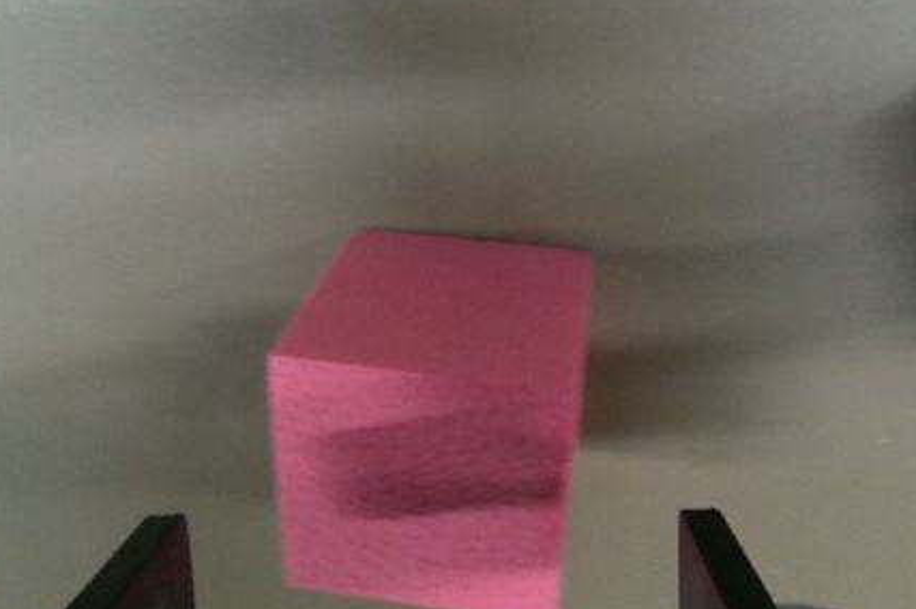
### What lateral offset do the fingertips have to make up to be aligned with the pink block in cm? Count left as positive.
0.1

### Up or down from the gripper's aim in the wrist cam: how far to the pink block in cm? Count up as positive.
3.3

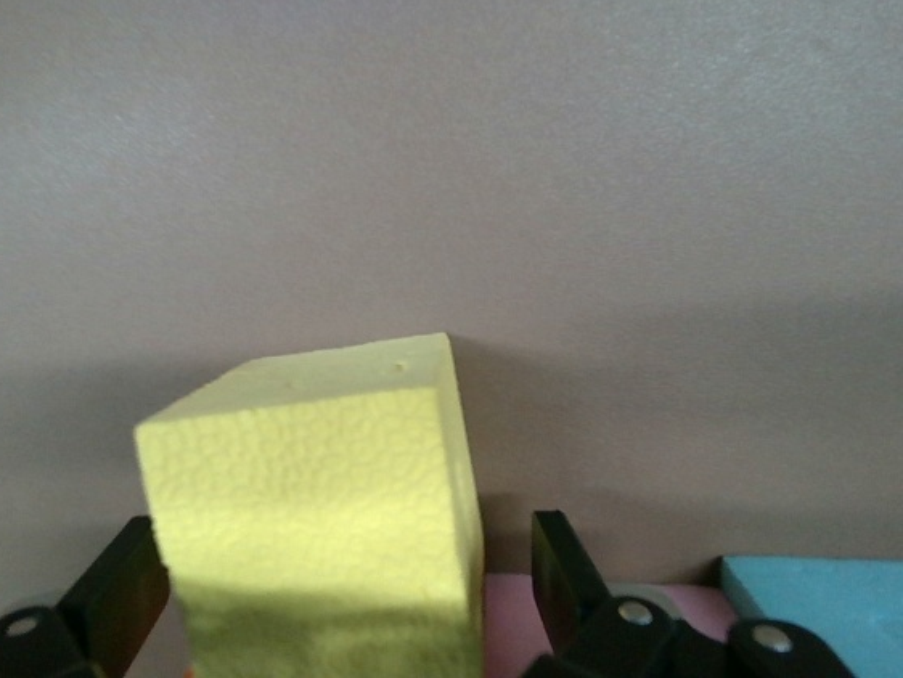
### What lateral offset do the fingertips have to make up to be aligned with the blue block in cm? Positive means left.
-11.7

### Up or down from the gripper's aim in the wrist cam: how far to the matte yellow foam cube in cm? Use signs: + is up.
2.8

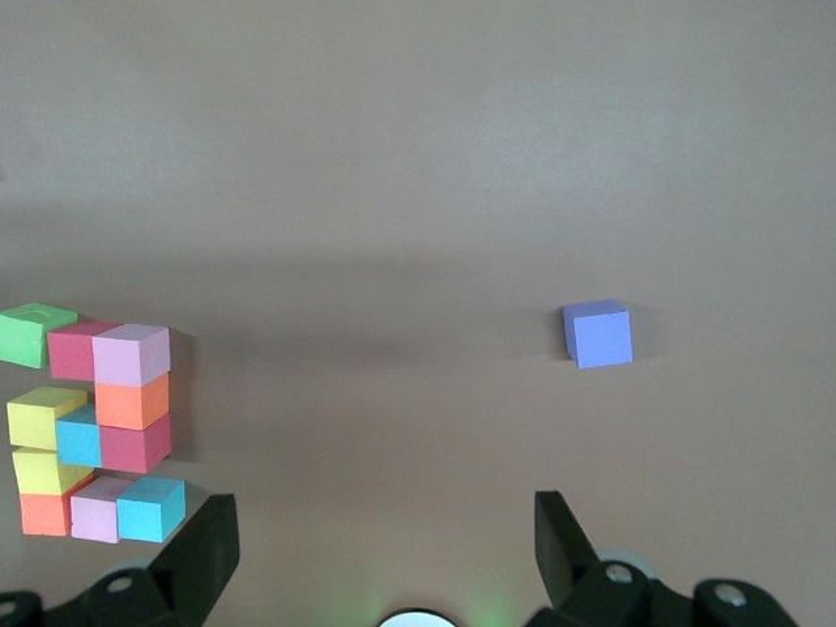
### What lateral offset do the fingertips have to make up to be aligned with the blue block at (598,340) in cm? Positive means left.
-20.8

